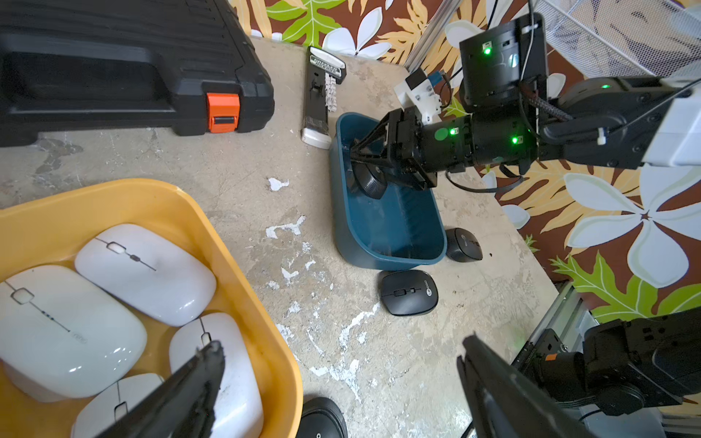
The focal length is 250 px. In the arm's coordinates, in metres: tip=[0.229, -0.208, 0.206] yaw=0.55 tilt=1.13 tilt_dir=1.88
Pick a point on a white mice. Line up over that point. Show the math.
White mice: at (142, 268)
Spot straight below the gripper: (260, 378)
Gap right in the picture ≈ -0.118 m
Gap up in the picture ≈ 0.074 m
Picture right, in the arm's axes = (cos(yaw), sin(yaw)) = (cos(0.55), sin(0.55)) = (0.853, 0.523)
Picture up, in the arm's axes = (-sin(yaw), cos(yaw)) = (-0.523, 0.853)
Move = gap right × picture right + gap up × picture up = -0.118 × (0.853, 0.523) + 0.074 × (-0.523, 0.853) = (-0.139, 0.001) m
Goal = tip + move = (0.229, -0.208) + (-0.139, 0.001) = (0.090, -0.207) m
Length of the move = √((-0.139)² + 0.001²) = 0.139 m
Already lined up (within 0.02 m)? 0.139 ≥ 0.02, so no
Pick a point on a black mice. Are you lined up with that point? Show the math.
Black mice: at (407, 288)
Spot straight below the gripper: (260, 378)
Gap right in the picture ≈ 0.176 m
Gap up in the picture ≈ 0.101 m
Picture right, in the arm's axes = (cos(yaw), sin(yaw)) = (cos(0.55), sin(0.55)) = (0.853, 0.523)
Picture up, in the arm's axes = (-sin(yaw), cos(yaw)) = (-0.523, 0.853)
Move = gap right × picture right + gap up × picture up = 0.176 × (0.853, 0.523) + 0.101 × (-0.523, 0.853) = (0.097, 0.178) m
Goal = tip + move = (0.229, -0.208) + (0.097, 0.178) = (0.326, -0.030) m
Length of the move = √(0.097² + 0.178²) = 0.203 m
Lined up (within 0.02 m)? 0.203 ≥ 0.02, so no
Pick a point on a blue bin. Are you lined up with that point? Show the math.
Blue bin: at (388, 233)
Spot straight below the gripper: (260, 378)
Gap right in the picture ≈ 0.169 m
Gap up in the picture ≈ 0.194 m
Picture right, in the arm's axes = (cos(yaw), sin(yaw)) = (cos(0.55), sin(0.55)) = (0.853, 0.523)
Picture up, in the arm's axes = (-sin(yaw), cos(yaw)) = (-0.523, 0.853)
Move = gap right × picture right + gap up × picture up = 0.169 × (0.853, 0.523) + 0.194 × (-0.523, 0.853) = (0.043, 0.254) m
Goal = tip + move = (0.229, -0.208) + (0.043, 0.254) = (0.272, 0.046) m
Length of the move = √(0.043² + 0.254²) = 0.258 m
Lined up (within 0.02 m)? 0.258 ≥ 0.02, so no
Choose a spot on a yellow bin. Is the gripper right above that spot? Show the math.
Yellow bin: at (173, 212)
Spot straight below the gripper: (260, 378)
Gap right in the picture ≈ -0.112 m
Gap up in the picture ≈ 0.127 m
Picture right, in the arm's axes = (cos(yaw), sin(yaw)) = (cos(0.55), sin(0.55)) = (0.853, 0.523)
Picture up, in the arm's axes = (-sin(yaw), cos(yaw)) = (-0.523, 0.853)
Move = gap right × picture right + gap up × picture up = -0.112 × (0.853, 0.523) + 0.127 × (-0.523, 0.853) = (-0.162, 0.050) m
Goal = tip + move = (0.229, -0.208) + (-0.162, 0.050) = (0.067, -0.158) m
Length of the move = √((-0.162)² + 0.050²) = 0.170 m
Lined up (within 0.02 m)? 0.170 ≥ 0.02, so no
